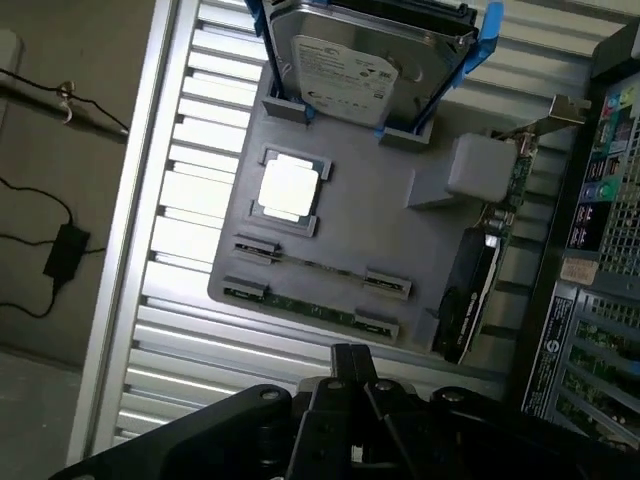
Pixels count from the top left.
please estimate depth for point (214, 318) 34.0 cm
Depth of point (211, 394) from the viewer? 34.2 cm
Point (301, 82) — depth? 26.3 cm
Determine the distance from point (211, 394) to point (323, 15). 30.2 cm
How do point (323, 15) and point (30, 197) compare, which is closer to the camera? Point (323, 15)
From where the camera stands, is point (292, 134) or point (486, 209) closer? Point (486, 209)
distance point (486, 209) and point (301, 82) 15.5 cm
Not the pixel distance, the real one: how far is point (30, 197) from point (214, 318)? 114.6 cm
